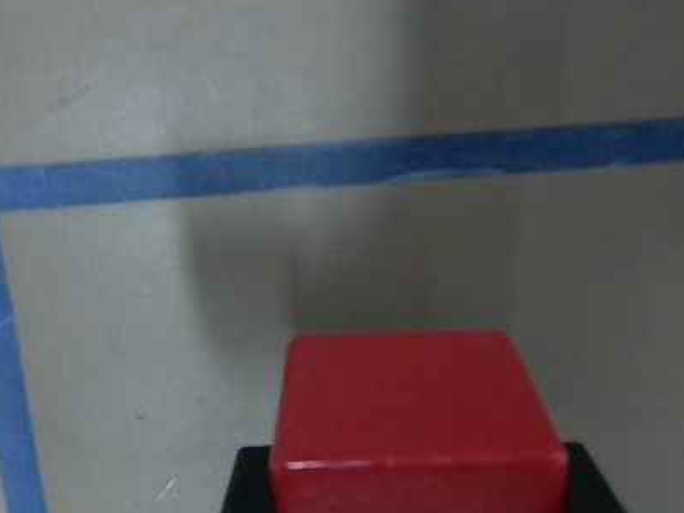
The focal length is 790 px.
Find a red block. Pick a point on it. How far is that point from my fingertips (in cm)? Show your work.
Where the fingertips would meet: at (408, 487), depth ≈ 16.0 cm
Red block: at (420, 452), depth ≈ 13.1 cm
Forward = object depth - fingertip depth = 13.1 - 16.0 = -2.9 cm
Right of the fingertips ≈ 0.0 cm
Down from the fingertips ≈ -1.6 cm
Total distance = sqrt(forward^2 + right^2 + down^2) = sqrt((-2.9)^2 + 0.0^2 + (-1.6)^2) = 3.3 cm
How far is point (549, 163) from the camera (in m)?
0.17
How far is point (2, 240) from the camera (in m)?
0.18
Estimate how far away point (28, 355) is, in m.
0.18
